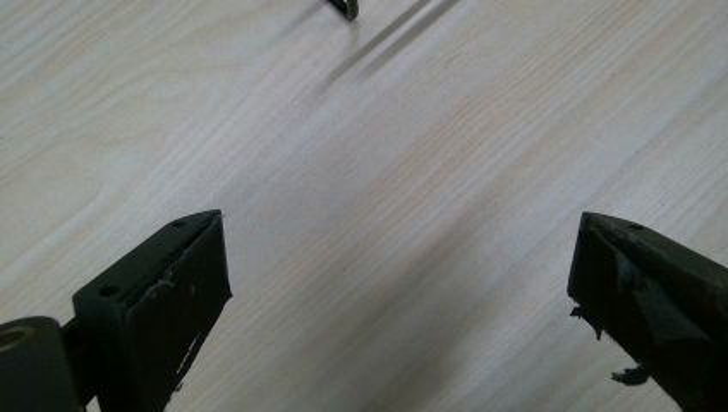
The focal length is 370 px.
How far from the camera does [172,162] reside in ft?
0.48

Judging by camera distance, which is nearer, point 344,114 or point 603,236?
point 603,236

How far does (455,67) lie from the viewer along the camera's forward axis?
14.7 cm

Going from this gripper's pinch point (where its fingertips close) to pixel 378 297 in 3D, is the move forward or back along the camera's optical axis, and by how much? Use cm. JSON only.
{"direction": "forward", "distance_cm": 2.3}

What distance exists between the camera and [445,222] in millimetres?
140

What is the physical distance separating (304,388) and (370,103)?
10.9cm

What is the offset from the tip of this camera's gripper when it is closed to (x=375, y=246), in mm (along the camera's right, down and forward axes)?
(-6, 7, 26)

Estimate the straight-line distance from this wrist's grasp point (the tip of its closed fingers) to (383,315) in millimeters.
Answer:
39

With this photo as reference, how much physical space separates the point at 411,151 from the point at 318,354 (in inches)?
3.26

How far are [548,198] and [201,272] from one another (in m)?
0.12

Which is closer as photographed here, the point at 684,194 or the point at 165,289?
the point at 165,289

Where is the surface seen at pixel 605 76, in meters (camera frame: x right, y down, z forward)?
(0.095, -0.051, 0.145)

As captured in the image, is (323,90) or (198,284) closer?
(198,284)

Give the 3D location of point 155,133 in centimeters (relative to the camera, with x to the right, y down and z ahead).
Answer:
(-8.3, -2.9, 14.7)

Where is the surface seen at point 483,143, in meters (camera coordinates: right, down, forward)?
(0.046, -0.024, 0.143)

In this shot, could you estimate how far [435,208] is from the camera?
141mm

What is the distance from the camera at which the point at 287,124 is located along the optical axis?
14.6 centimetres

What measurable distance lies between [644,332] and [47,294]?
18.8cm

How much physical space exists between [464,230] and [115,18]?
0.546 feet

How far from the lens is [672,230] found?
13.7 cm

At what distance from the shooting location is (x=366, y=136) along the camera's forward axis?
145 millimetres

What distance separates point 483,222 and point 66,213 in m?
0.16

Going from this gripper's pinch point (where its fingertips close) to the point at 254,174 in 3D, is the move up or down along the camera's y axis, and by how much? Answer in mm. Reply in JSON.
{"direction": "up", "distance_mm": 20}

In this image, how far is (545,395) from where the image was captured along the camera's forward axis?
0.430 feet

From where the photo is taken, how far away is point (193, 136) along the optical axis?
147mm
